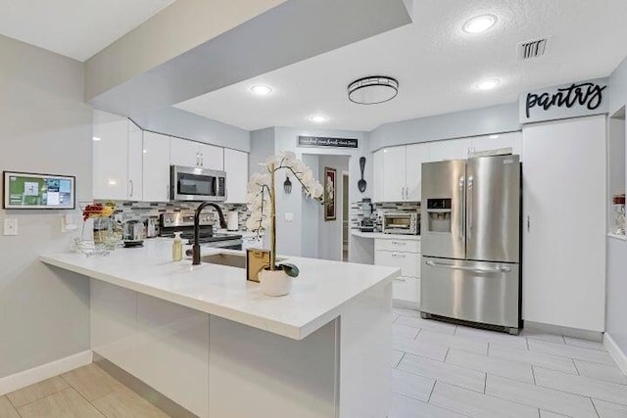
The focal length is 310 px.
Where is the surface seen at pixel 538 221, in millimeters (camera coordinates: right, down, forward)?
(2224, 126, 3055)

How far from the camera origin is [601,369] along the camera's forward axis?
2.36 m

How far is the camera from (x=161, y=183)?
351 cm

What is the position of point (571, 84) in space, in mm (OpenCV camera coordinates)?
(2388, -1151, 2857)

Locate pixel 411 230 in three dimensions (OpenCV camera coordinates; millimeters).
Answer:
(1284, 281, 4027)

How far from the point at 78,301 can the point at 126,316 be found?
2.19 feet

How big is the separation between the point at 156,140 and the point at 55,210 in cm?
142

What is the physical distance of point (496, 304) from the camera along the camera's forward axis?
310cm

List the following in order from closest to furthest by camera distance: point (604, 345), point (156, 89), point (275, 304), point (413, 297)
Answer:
point (275, 304), point (156, 89), point (604, 345), point (413, 297)

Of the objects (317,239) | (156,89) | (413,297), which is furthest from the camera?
(317,239)

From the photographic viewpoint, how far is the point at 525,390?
2.10m

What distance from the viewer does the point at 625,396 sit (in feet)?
6.64

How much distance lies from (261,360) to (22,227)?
1.98 metres

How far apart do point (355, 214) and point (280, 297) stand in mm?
3601

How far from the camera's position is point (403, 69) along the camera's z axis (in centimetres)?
258

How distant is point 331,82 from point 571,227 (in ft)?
8.67

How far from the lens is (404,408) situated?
1.91 m

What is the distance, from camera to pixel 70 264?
193cm

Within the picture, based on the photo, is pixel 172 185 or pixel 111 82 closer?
pixel 111 82

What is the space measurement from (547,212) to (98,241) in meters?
4.01

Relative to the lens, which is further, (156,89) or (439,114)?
(439,114)

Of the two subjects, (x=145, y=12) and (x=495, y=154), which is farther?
(x=495, y=154)

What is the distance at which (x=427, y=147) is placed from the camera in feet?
13.0
